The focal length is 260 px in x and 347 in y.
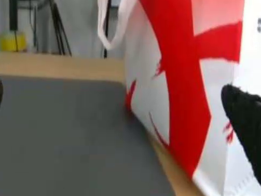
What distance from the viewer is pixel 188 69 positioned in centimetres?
30.3

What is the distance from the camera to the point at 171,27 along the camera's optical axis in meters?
0.308

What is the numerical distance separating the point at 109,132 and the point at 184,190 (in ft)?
0.485

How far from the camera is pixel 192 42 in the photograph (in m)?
0.295

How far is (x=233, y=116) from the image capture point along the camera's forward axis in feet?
0.385

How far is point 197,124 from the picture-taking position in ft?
1.005

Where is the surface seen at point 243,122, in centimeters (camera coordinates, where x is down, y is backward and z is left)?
(0.7, -11.1, -4.5)

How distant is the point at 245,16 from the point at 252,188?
5.55 inches

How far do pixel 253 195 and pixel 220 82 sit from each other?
0.105m

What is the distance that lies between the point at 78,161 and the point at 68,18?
2800mm

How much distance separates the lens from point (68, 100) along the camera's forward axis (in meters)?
0.526

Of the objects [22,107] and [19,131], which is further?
[22,107]

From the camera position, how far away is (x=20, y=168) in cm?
31.7

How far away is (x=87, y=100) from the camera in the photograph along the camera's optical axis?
0.534 meters

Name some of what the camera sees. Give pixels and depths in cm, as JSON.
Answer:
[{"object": "takeout bag", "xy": [207, 29], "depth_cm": 28.4}]

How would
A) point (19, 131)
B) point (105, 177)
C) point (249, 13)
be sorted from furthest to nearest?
point (19, 131)
point (105, 177)
point (249, 13)

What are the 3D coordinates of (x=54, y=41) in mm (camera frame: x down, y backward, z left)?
(-482, -2841, 854)

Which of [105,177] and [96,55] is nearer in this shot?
[105,177]
